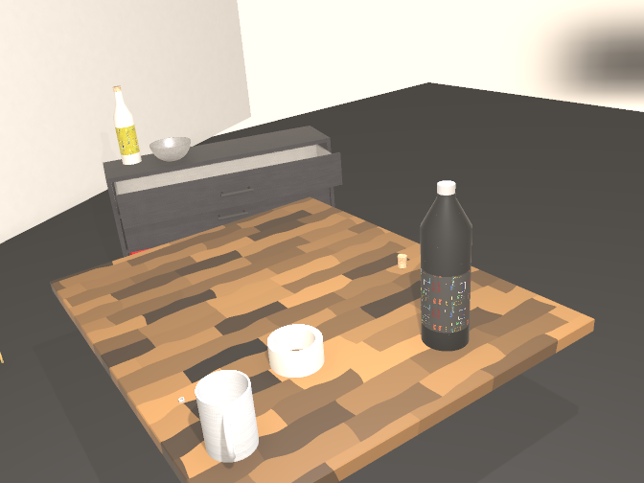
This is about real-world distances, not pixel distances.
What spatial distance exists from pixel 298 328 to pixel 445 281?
286mm

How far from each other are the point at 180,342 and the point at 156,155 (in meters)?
1.33

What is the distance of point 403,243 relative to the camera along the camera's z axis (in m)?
1.59

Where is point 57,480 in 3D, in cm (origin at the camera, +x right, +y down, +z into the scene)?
(-84.7, 76.5, 194.9)

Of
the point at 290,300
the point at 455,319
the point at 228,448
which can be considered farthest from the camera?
the point at 290,300

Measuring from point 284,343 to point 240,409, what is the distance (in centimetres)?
28.4

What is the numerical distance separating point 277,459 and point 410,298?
0.52m

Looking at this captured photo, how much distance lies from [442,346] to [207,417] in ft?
1.53

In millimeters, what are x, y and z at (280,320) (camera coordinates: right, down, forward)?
(-87, 165, 1301)

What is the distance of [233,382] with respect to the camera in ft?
3.21

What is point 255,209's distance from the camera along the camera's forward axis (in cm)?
254.1

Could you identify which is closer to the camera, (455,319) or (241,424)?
(241,424)

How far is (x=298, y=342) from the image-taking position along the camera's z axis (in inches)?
47.05

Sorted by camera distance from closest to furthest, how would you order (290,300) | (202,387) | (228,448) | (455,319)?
(228,448) < (202,387) < (455,319) < (290,300)

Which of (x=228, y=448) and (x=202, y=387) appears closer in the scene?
(x=228, y=448)

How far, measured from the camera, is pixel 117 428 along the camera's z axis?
215.6 cm

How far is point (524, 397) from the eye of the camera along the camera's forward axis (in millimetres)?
2185

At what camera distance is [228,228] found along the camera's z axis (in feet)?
5.81

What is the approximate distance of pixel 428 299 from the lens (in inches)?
44.78

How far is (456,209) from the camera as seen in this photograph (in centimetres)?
107.4

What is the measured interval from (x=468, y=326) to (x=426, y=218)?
226mm

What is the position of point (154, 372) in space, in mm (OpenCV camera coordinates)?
(-316, 247, 1162)
